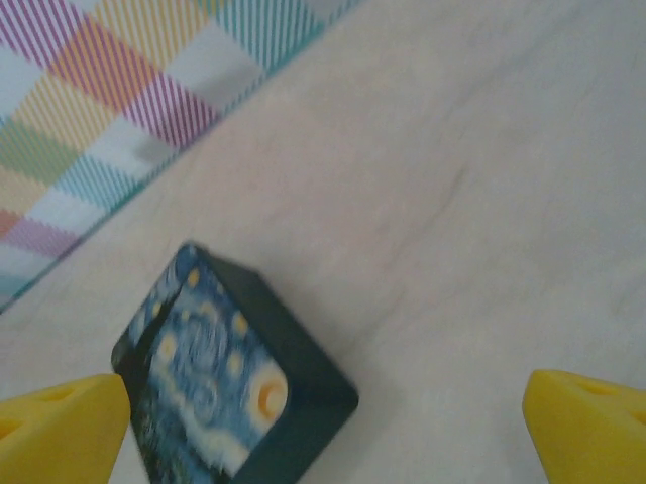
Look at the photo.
From the viewpoint of this photo, the spot at pixel (82, 318) is 55.4 cm away.
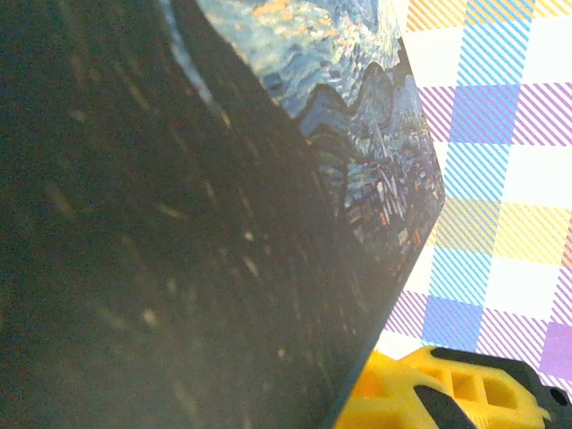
From the viewpoint of this photo, the spot at pixel (501, 380) is 12.8 cm away.
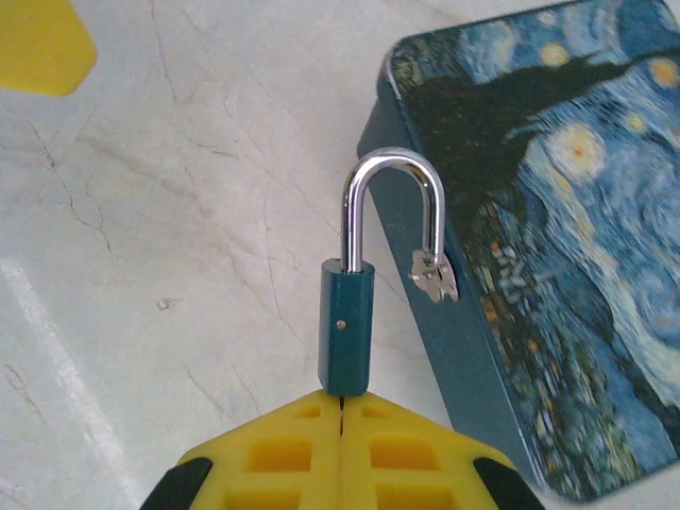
From the viewpoint of this photo, the spot at pixel (383, 158) is 7.3 cm away.
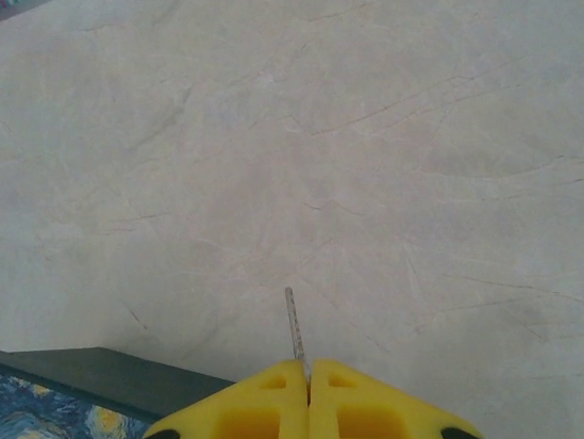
From the viewpoint of this photo, the spot at pixel (327, 204) is 20.4 cm away.
